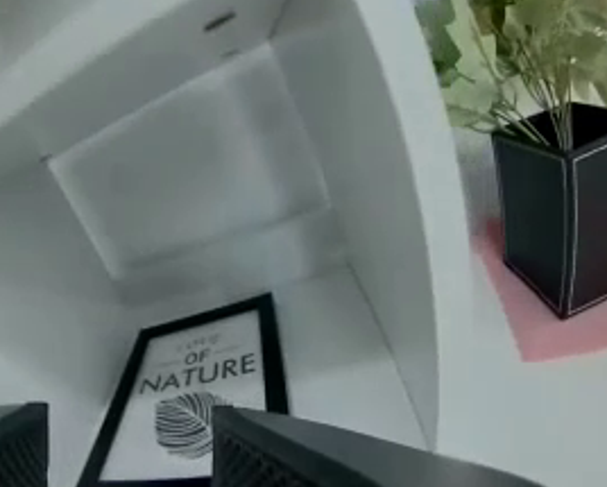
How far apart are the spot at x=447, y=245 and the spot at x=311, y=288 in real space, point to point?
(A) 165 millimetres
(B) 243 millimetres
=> B
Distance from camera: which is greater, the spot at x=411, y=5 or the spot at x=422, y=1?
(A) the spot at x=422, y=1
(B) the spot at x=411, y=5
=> A
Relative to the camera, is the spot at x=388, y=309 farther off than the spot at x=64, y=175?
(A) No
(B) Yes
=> A
